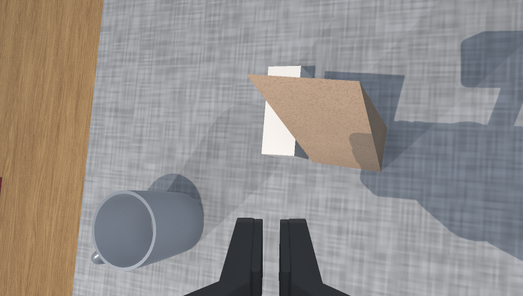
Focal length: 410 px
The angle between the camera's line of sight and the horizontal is 68 deg.
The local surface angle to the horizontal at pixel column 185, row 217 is 88 deg.
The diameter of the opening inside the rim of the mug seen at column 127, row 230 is 68 mm.
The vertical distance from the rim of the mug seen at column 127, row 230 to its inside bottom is 87 mm.
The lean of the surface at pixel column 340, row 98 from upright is 13 deg.
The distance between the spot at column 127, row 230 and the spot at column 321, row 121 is 259 mm.
